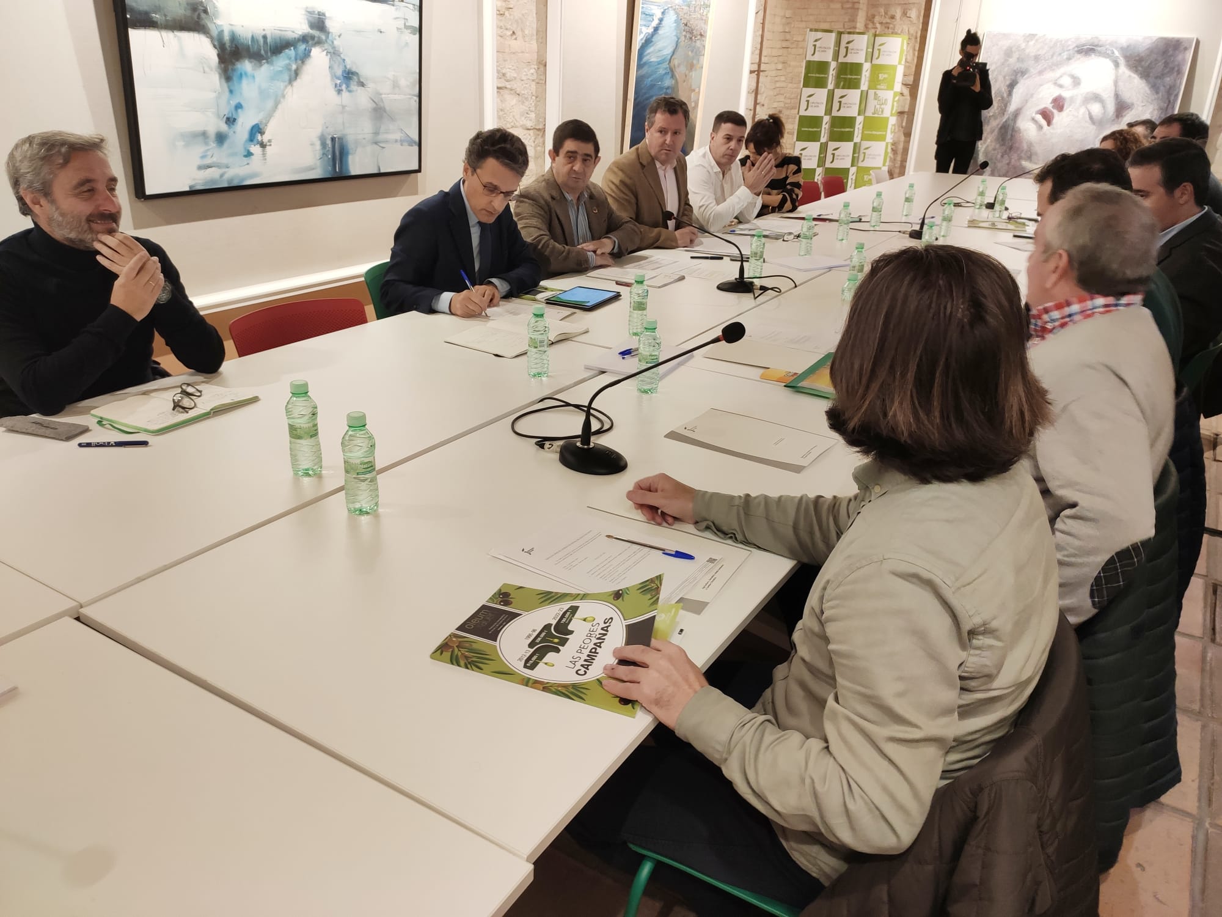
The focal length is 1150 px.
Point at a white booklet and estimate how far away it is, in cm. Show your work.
Pixel: (624, 560)
Endpoints: (492, 550), (734, 570)
Size in pixels = √((734 − 492)² + (570 − 550)²) = 243 px
True size ≈ 28.7 cm
Depth = focal length × true size ÷ size in pixels = 1150 × 28.7 ÷ 243 = 135.8 cm
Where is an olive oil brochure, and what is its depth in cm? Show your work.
Pixel: (555, 639)
Endpoints: (430, 654), (652, 629)
Size in pixels = √((652 − 430)² + (654 − 629)²) = 223 px
True size ≈ 23.6 cm
Depth = focal length × true size ÷ size in pixels = 1150 × 23.6 ÷ 223 = 121.7 cm
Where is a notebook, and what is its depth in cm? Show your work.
Pixel: (162, 409)
Endpoints: (91, 416), (258, 396)
Size in pixels = √((258 − 91)² + (416 − 396)²) = 168 px
True size ≈ 24.9 cm
Depth = focal length × true size ÷ size in pixels = 1150 × 24.9 ÷ 168 = 170.4 cm
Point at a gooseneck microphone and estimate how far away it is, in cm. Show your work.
Pixel: (603, 453)
Endpoints: (564, 466), (740, 321)
Size in pixels = √((740 − 564)² + (466 − 321)²) = 228 px
True size ≈ 31.3 cm
Depth = focal length × true size ÷ size in pixels = 1150 × 31.3 ÷ 228 = 157.9 cm
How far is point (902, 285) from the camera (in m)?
1.048
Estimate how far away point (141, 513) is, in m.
1.434
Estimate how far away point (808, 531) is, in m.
1.391
